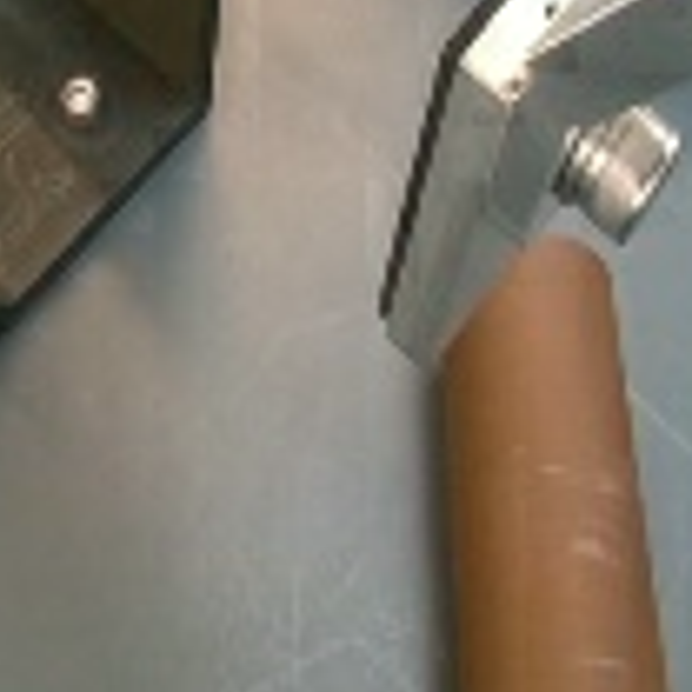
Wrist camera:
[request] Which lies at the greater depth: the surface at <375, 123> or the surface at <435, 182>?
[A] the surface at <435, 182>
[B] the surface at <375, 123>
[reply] [B]
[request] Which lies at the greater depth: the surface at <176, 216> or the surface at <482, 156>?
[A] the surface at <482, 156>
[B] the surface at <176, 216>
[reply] [B]
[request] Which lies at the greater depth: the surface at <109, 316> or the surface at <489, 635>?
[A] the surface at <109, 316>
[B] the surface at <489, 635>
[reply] [A]
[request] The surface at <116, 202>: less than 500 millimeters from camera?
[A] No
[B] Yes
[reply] [B]
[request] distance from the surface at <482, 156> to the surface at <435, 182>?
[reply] 9 millimeters
